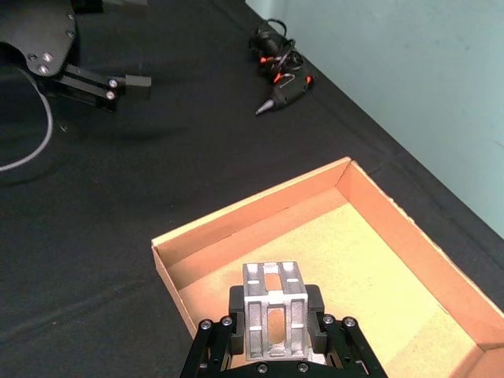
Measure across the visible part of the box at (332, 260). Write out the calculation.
True size ≈ 23.8 cm
Edges: (180, 228), (480, 291)
Apparent size = √((480 - 180)² + (291 - 228)²) = 307 px
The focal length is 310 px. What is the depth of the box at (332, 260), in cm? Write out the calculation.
Depth = focal length × true size / apparent size = 310 × 23.8 / 307 = 24.0 cm
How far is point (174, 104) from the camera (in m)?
0.359
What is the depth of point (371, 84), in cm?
72.1
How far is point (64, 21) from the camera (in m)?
0.213
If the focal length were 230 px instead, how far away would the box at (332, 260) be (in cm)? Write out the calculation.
Depth = focal length × true size / apparent size = 230 × 23.8 / 307 = 17.8 cm
